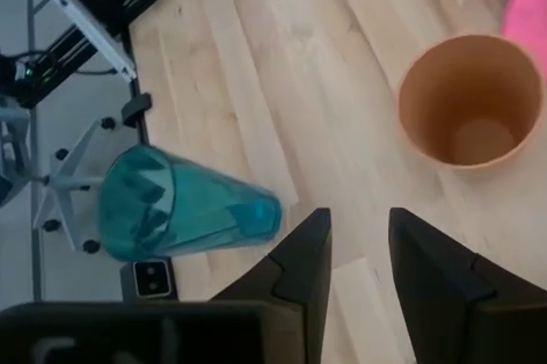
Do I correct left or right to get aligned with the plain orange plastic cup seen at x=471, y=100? Looks like right.
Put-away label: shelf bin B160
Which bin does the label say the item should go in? The label says it should go in bin B160.
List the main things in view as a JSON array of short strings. ["clear teal cup", "orange cup", "pink object", "wooden tabletop", "black gripper fingers", "wheeled chair base"]
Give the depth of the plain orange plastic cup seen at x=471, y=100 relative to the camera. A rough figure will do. 30 cm.
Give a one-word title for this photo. Tabletop
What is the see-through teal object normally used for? It is normally used for holding drinks.
